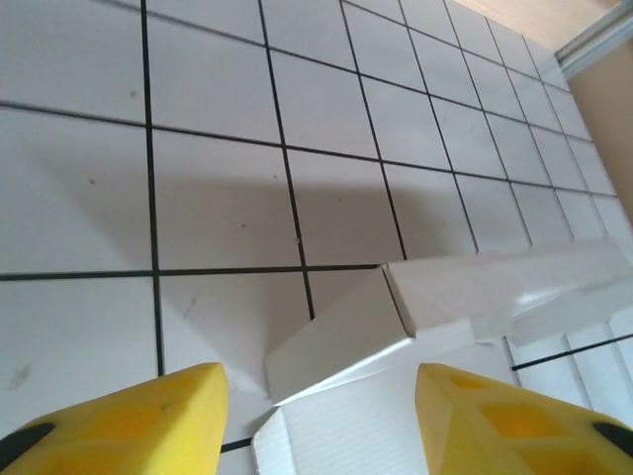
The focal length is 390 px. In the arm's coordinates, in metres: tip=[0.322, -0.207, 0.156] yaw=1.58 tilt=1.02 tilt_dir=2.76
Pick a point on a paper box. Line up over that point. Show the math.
Paper box: at (445, 308)
Spot straight below the gripper: (175, 405)
Gap right in the picture: about 0.064 m
Gap up in the picture: about 0.030 m
Picture right, in the arm's axes = (cos(yaw), sin(yaw)) = (cos(1.58), sin(1.58)) = (-0.009, 1.000)
Picture up, in the arm's axes = (-sin(yaw), cos(yaw)) = (-1.000, -0.009)
Move = gap right * picture right + gap up * picture up = 0.064 * (-0.009, 1.000) + 0.030 * (-1.000, -0.009) = (-0.031, 0.064) m
Target = tip + move = (0.322, -0.207) + (-0.031, 0.064) = (0.291, -0.143) m
Distance to move = sqrt((-0.031)^2 + 0.064^2) = 0.071 m
Lined up before the move (within 0.02 m)? 0.071 >= 0.02, so no
